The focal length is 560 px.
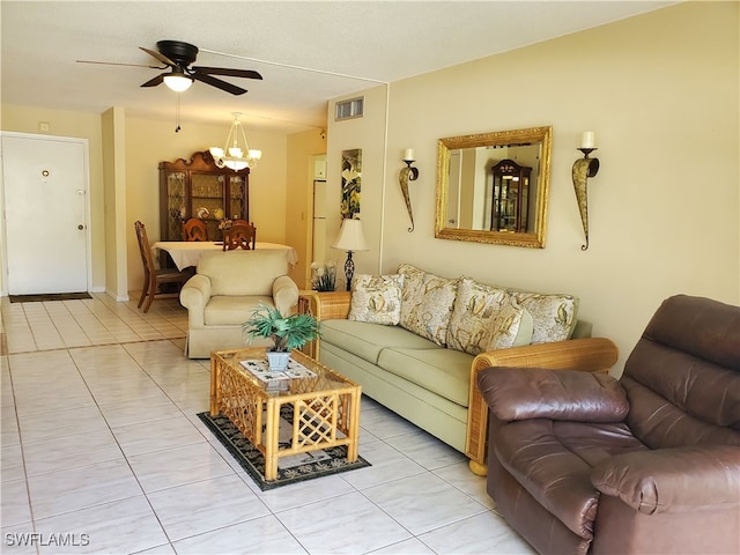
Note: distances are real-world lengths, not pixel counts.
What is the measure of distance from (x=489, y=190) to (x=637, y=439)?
209 centimetres

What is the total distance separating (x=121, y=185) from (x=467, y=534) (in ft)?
20.0

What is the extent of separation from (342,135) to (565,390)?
3880 mm

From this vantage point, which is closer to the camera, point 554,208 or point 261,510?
point 261,510

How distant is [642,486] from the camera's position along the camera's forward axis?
1.60 metres

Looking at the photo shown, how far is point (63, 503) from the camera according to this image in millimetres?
2379

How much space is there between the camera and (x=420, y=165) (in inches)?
181

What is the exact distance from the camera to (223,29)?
350 centimetres

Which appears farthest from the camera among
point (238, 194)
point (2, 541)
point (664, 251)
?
point (238, 194)

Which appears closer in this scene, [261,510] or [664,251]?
[261,510]

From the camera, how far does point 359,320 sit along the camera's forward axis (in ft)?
13.5

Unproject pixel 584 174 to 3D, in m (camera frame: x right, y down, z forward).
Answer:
(1.21, -0.59, 3.18)

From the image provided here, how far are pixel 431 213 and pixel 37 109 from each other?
210 inches

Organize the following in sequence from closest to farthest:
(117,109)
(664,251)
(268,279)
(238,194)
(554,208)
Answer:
(664,251), (554,208), (268,279), (117,109), (238,194)

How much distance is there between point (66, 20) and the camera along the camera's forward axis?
11.3ft

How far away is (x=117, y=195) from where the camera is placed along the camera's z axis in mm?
6844

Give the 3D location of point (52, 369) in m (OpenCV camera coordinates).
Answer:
(-2.36, 0.68, 4.18)

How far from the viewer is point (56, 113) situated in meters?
6.98

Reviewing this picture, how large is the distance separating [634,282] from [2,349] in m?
4.77

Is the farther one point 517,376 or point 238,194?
point 238,194

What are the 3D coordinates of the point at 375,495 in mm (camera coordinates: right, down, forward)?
(24, 995, 2568)

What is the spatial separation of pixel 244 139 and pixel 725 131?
22.6 ft

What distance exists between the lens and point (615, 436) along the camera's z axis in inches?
91.5
